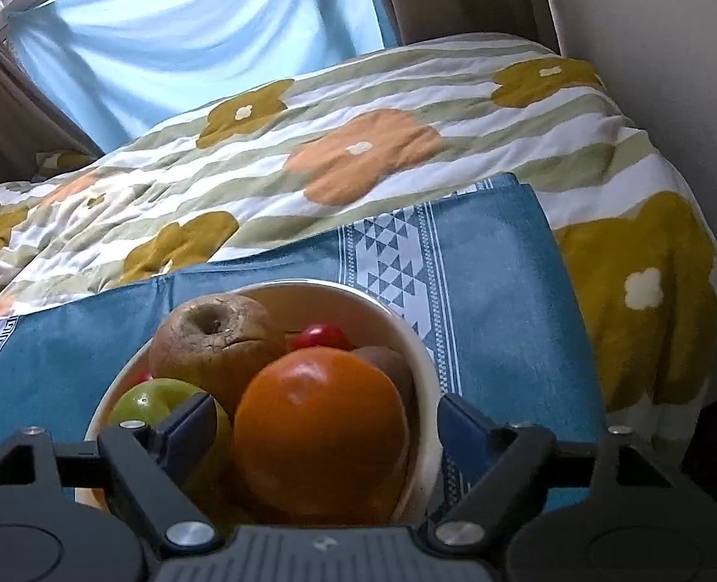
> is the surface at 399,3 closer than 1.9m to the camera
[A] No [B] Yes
B
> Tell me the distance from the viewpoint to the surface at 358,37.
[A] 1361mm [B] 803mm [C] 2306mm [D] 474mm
A
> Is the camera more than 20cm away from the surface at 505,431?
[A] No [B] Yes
A
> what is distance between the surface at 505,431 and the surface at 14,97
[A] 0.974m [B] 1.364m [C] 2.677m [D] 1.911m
D
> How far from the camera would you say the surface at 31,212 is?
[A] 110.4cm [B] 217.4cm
A
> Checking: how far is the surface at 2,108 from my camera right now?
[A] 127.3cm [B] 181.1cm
A
